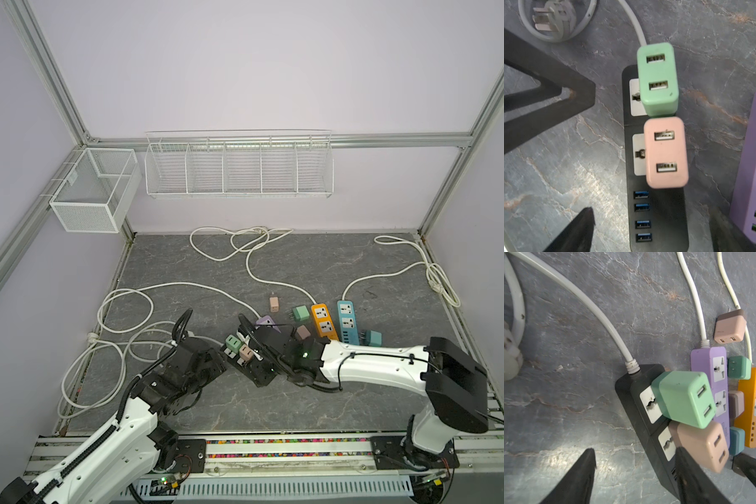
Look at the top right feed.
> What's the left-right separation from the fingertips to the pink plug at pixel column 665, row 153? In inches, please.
Right by 0.4 in
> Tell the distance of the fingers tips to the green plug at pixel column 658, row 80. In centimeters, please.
7.8 cm
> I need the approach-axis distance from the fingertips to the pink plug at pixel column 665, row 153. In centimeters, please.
2.3 cm
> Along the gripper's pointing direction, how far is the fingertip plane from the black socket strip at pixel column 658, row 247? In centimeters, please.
1.8 cm
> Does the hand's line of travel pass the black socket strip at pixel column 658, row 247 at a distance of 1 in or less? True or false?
False
